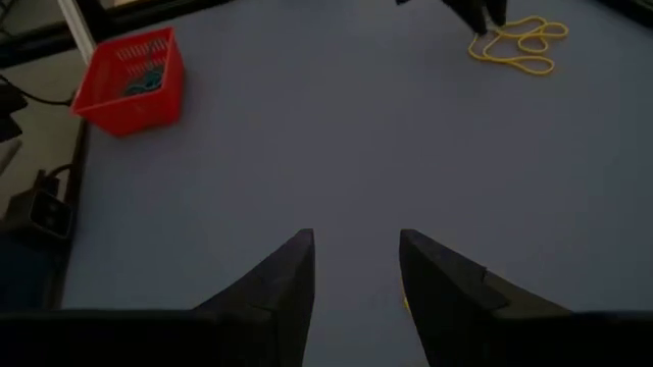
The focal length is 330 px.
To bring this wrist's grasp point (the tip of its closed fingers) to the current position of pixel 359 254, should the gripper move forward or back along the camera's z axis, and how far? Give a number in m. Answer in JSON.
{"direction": "forward", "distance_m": 0.185}

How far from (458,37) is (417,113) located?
0.523 ft

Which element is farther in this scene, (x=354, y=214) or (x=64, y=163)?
(x=64, y=163)

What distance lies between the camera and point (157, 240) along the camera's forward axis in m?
0.330

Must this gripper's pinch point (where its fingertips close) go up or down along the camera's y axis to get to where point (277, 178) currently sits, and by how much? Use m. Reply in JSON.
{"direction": "up", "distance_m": 0.026}

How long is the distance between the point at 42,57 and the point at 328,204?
61.8 cm

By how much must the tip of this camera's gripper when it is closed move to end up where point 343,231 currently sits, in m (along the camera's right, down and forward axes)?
(0.002, 0.024, 0.199)

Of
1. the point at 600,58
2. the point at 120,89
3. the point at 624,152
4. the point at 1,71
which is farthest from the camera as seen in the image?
the point at 1,71

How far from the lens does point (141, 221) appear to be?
0.346 metres

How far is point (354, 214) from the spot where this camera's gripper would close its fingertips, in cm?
20.8

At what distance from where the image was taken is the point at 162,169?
1.260ft

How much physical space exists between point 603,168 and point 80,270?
513mm

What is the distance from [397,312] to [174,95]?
0.369 meters

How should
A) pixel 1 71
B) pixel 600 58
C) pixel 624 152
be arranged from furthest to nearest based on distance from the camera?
pixel 1 71
pixel 600 58
pixel 624 152

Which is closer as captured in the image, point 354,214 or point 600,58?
point 354,214

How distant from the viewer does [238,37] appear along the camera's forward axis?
527 mm

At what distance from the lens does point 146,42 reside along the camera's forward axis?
0.471m

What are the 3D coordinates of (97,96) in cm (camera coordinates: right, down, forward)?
(-30.2, -11.7, 42.9)

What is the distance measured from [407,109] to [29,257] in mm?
425

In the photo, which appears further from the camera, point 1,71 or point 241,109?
point 1,71

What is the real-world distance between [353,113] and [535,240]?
8.99 inches

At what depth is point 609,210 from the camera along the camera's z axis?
28.6 cm

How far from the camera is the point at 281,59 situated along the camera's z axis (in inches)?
18.78

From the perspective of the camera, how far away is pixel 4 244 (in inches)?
12.34

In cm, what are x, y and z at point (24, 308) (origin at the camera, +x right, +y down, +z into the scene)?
(-27.9, 11.2, 30.1)

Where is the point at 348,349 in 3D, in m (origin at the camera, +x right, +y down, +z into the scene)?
(0.015, 0.124, 0.251)

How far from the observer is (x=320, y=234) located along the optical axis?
0.309m
